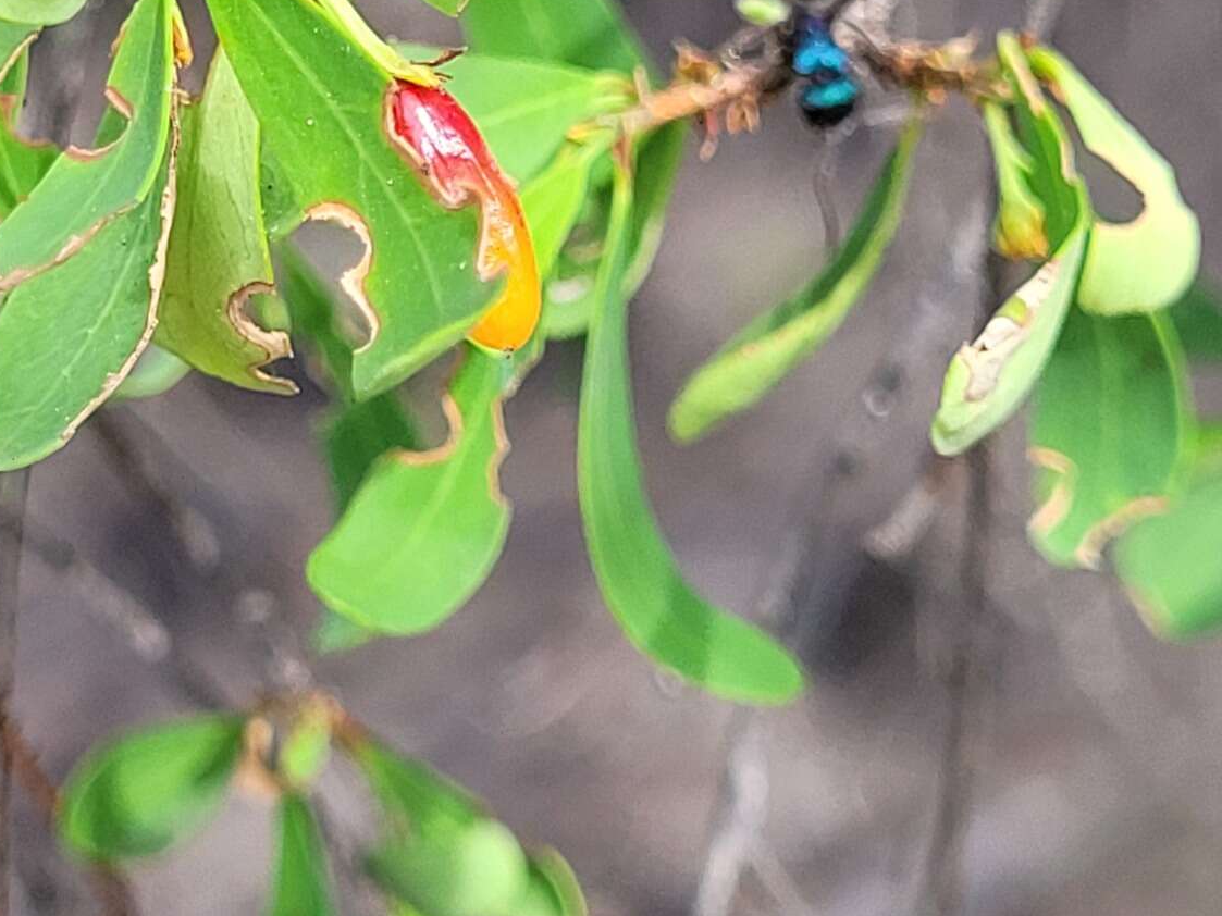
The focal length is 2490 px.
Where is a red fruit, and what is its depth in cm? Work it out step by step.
Pixel: (471, 185)
Edge pixels: (416, 81), (530, 335)
Apparent size = sqrt((530 - 416)**2 + (335 - 81)**2) = 278 px
True size ~ 1.4 cm
Depth = focal length * true size / apparent size = 2490 * 1.4 / 278 = 12.5 cm
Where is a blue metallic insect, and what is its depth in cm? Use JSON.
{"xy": [815, 36], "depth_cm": 16.0}
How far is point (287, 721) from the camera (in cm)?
21.1
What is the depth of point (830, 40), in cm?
16.0
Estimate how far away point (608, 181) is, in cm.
16.7
